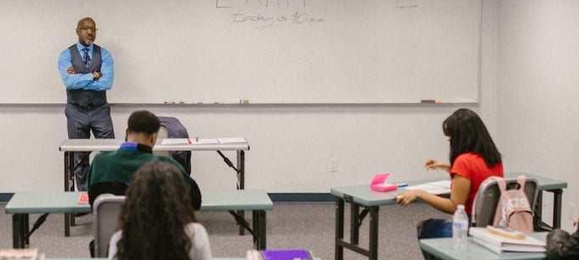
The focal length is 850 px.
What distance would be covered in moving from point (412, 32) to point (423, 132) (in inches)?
36.5

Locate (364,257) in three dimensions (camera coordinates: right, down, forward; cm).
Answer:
(53, 90, 605)

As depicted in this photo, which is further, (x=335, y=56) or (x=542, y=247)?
(x=335, y=56)

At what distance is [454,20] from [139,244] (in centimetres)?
569

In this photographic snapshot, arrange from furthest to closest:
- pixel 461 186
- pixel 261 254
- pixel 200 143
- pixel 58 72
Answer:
pixel 58 72 > pixel 200 143 > pixel 461 186 > pixel 261 254

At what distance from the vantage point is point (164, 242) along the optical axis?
2.76 metres

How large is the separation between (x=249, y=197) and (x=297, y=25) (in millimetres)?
3307

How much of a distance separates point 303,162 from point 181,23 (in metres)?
1.70

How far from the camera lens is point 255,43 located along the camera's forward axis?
7685 mm

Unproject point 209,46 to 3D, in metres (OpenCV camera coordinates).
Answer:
(-0.73, -0.75, 7.63)

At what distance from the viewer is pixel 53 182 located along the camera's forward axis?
7617 mm

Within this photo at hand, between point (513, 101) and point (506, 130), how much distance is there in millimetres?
315

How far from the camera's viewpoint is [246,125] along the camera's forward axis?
778 cm

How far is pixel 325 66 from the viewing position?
7.81 m

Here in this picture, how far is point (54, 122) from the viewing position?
756 centimetres

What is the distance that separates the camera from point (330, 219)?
729 centimetres

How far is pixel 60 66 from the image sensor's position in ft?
23.6

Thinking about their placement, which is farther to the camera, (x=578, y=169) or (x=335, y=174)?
(x=335, y=174)

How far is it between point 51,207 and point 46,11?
11.3 feet

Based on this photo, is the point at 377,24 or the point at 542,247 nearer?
the point at 542,247

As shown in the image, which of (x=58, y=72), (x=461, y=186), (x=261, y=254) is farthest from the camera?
(x=58, y=72)

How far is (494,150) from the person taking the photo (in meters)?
4.63

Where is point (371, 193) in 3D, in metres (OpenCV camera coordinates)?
(0.45, 0.36, 4.81)
